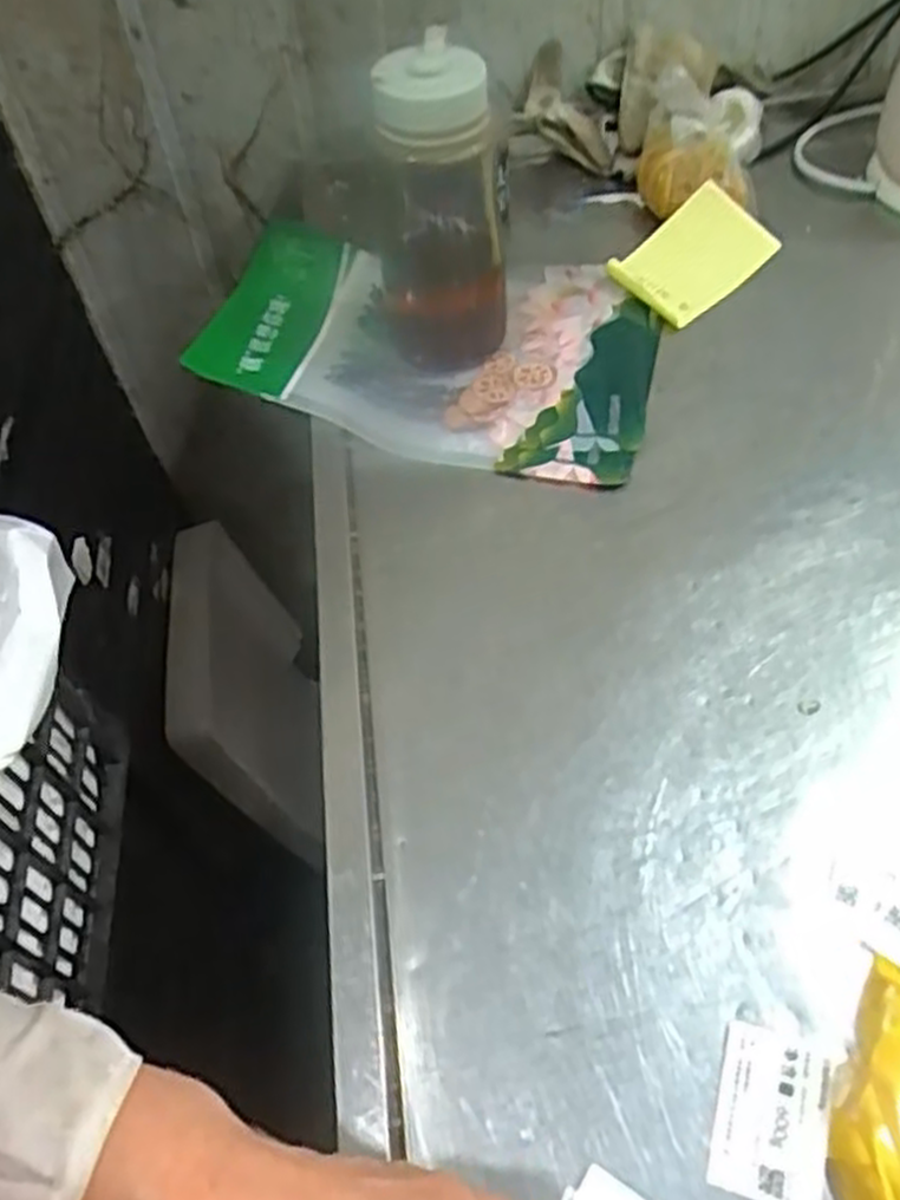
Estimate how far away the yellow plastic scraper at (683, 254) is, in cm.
69.2
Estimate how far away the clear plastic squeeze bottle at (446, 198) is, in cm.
60.2
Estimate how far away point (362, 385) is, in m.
0.622
